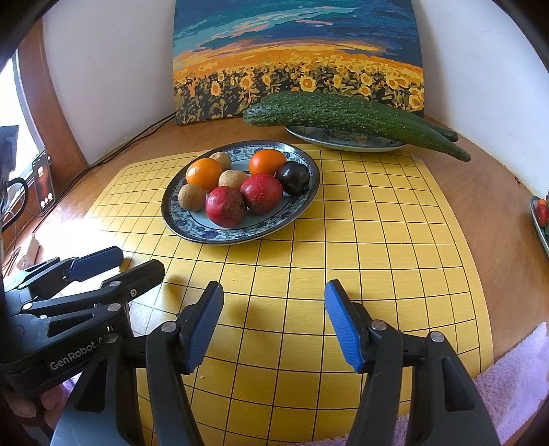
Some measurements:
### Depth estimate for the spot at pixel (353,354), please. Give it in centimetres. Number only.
6.6

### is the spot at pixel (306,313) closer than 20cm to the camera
Yes.

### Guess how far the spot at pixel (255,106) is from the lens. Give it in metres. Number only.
0.235

